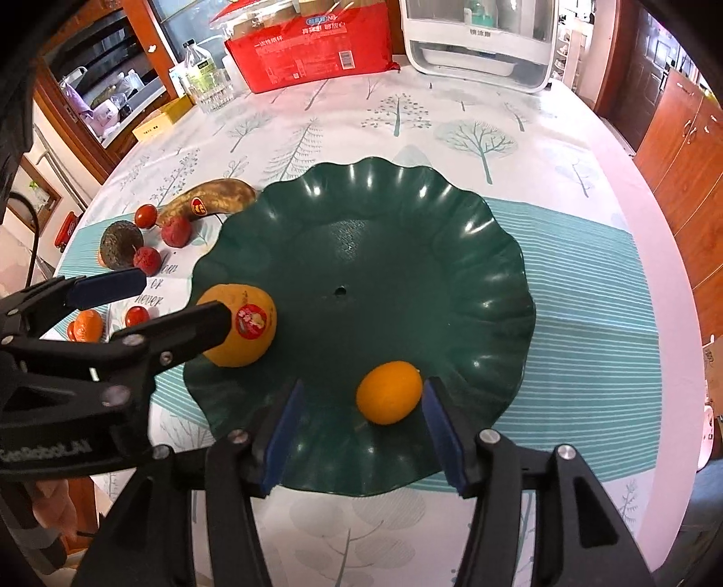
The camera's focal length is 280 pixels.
Q: how far apart the small orange at pixel (388, 392) and the dark green scalloped plate at pixel (384, 225)
A rough figure will do. Say it as you would aloud.
A: One hundred twenty-four millimetres
Q: How far is point (244, 477) from point (166, 309)? A rough figure will do. Say it as you would aloud.
A: Two hundred twenty-four millimetres
Q: Can you tell me whether the small orange at pixel (388, 392) or the dark green scalloped plate at pixel (384, 225) is closer to the camera?
A: The small orange
Q: what is distance of point (390, 257) to the camera
A rough figure will do. Say it as you would aloud.
A: One hundred ninety millimetres
